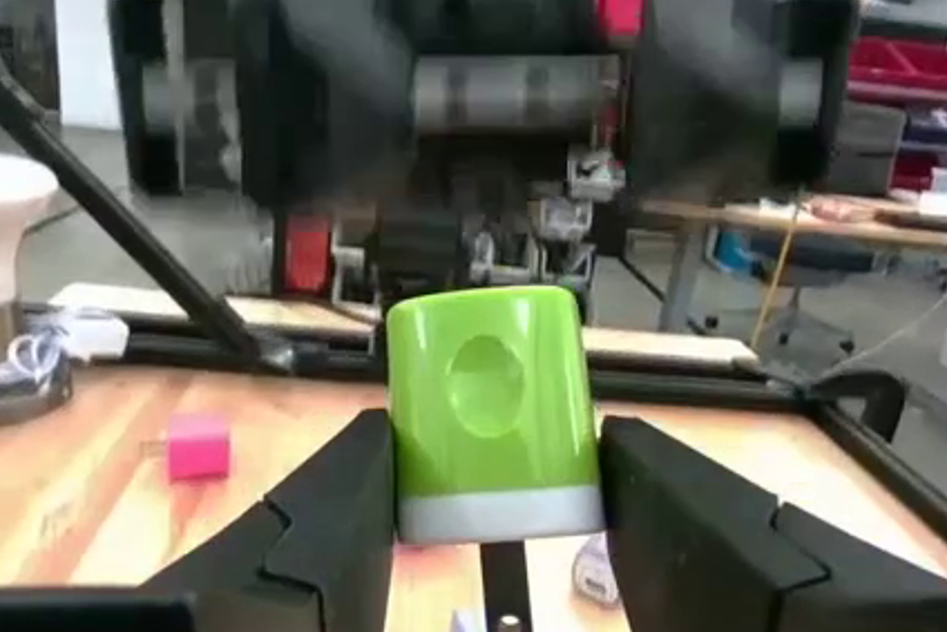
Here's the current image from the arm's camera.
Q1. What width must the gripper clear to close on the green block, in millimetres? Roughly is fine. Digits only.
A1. 27

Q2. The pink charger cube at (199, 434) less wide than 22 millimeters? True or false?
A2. false

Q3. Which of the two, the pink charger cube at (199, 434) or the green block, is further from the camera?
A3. pink charger cube

